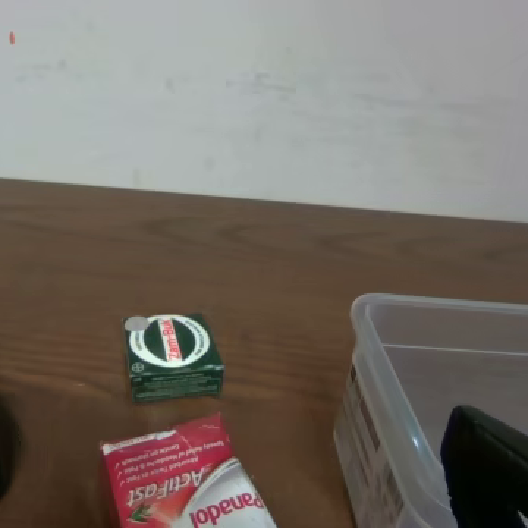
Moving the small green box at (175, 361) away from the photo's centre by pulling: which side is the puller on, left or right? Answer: left
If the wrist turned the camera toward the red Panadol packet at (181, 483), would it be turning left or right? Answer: left
